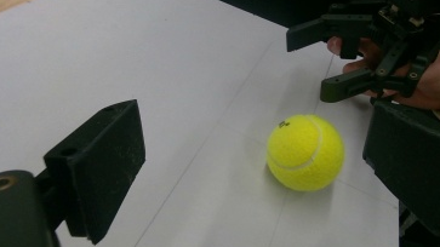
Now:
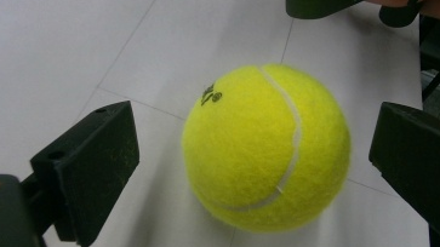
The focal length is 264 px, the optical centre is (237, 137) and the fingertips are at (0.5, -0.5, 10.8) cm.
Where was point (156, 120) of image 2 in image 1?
[246, 142]
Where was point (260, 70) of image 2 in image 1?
[305, 115]
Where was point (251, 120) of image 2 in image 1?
[302, 131]
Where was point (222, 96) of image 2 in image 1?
[289, 123]
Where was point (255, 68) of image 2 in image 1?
[303, 115]
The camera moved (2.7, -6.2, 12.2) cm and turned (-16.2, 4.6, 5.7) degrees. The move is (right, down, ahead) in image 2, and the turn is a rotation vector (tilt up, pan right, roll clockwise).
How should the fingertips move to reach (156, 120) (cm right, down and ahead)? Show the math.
Match in image 1: (246, 142)
Lens distortion: small
Corrected for the turn = (246, 142) rotated by (16.2, -4.6, -5.7) degrees = (221, 66)
Disparity in x = 221 - 156 = 65 px
Pixels from centre = 221 - 237 = -16 px
Depth = (focal length * move right - pixels from centre * move ahead) / disparity = (264 * 2.7 - (-16) * 12.2) / 65 = (712.8 - (-195.2)) / 65 = 908 / 65 = 14.0 cm
Right of the camera = (x - centre x) * depth / focal length = (156 - 237) * 14.0 / 264 = -4.3 cm
Down from the camera = (y - centre y) * depth / focal length = (120 - 137) * 14.0 / 264 = -0.9 cm
Offset = (right, down, depth) - fingertips = (-4.3, -0.9, 14.0) - (0.5, -0.5, 10.8) = (-4.8, -0.4, 3.2) cm
If I closed now, would that point be between the fingertips? no
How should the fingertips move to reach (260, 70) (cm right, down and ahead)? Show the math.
Match in image 1: (305, 115)
Lens distortion: small
Corrected for the turn = (305, 115) rotated by (16.2, -4.6, -5.7) degrees = (280, 31)
Disparity in y = 31 - 70 = -39 px
Pixels from centre = 31 - 137 = -106 px
Depth = (focal length * move down - pixels from centre * move ahead) / disparity = (264 * (-6.2) - (-106) * 12.2) / (-39) = (-1636.8 - (-1293.2)) / (-39) = -343.6 / (-39) = 8.8 cm
Right of the camera = (x - centre x) * depth / focal length = (260 - 237) * 8.8 / 264 = 0.8 cm
Down from the camera = (y - centre y) * depth / focal length = (70 - 137) * 8.8 / 264 = -2.2 cm
Offset = (right, down, depth) - fingertips = (0.8, -2.2, 8.8) - (0.5, -0.5, 10.8) = (0.3, -1.7, -2.0) cm
If I closed now, would that point be between the fingertips? no
